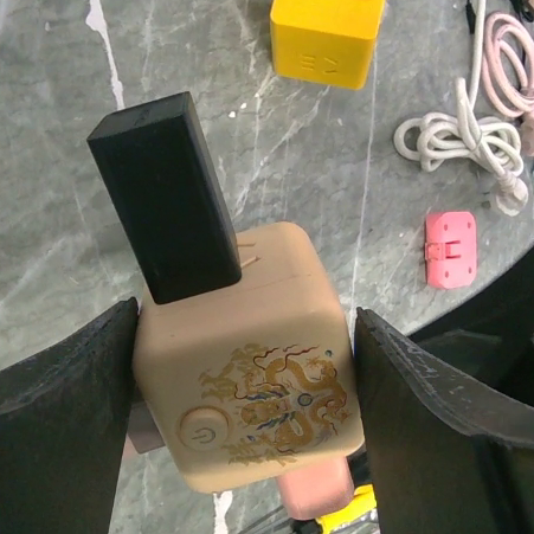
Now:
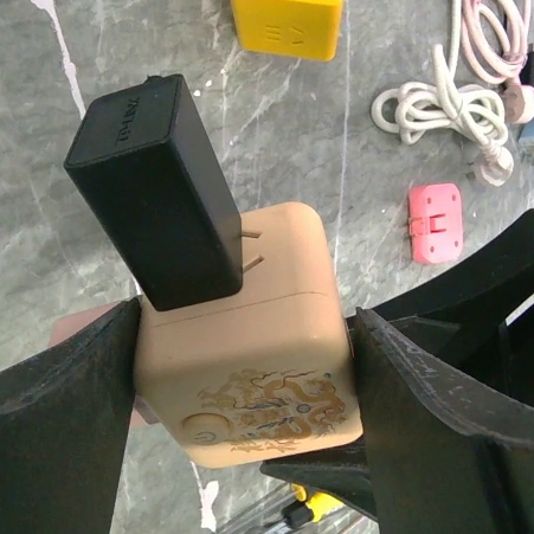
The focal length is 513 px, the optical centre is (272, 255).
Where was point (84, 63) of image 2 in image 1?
[130, 82]
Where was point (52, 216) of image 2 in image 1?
[93, 225]
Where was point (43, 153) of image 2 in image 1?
[87, 165]
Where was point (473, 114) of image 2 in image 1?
[490, 145]
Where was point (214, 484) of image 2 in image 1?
[229, 494]
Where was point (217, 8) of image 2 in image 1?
[254, 36]
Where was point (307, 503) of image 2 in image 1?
[317, 519]
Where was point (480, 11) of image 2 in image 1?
[500, 47]
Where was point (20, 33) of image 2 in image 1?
[74, 52]
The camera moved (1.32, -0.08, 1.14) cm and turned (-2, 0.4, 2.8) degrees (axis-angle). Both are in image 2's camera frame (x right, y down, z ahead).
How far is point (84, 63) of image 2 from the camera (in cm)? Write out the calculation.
Match in image 1: (130, 82)
Lens distortion: small
With the camera's turn undone = (130, 82) rotated by (2, -0.4, -2.8) degrees = (116, 69)
Parallax in x = 116 - 84 = 32 px
Pixels from centre = 116 - 272 = -156 px
Depth = (focal length × move right - pixels from centre × move ahead) / parallax = (513 × 1.32 - (-156) × 1.14) / 32 = (677.16 - (-177.84)) / 32 = 855 / 32 = 26.7 cm
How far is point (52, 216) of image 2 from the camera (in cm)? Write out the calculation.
Match in image 1: (93, 225)
Lens distortion: small
With the camera's turn undone = (93, 225) rotated by (2, -0.4, -2.8) degrees = (87, 216)
Parallax in x = 87 - 52 = 35 px
Pixels from centre = 87 - 272 = -185 px
Depth = (focal length × move right - pixels from centre × move ahead) / parallax = (513 × 1.32 - (-185) × 1.14) / 35 = (677.16 - (-210.9)) / 35 = 888.06 / 35 = 25.4 cm
